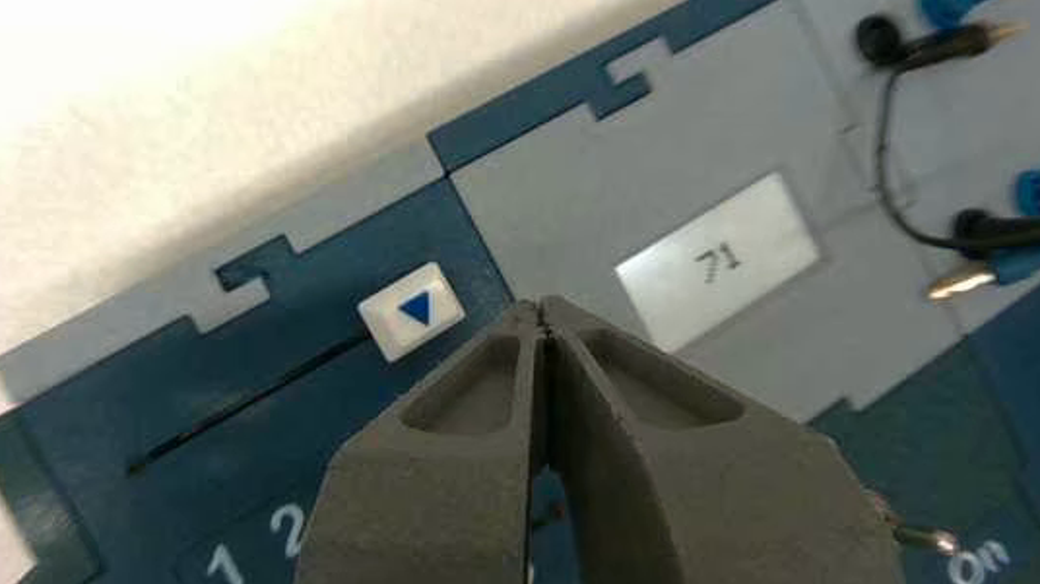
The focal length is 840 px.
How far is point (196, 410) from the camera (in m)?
0.173
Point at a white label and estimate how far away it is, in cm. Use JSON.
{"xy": [742, 251], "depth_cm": 20.5}
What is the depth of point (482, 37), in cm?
28.3
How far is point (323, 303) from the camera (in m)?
0.181
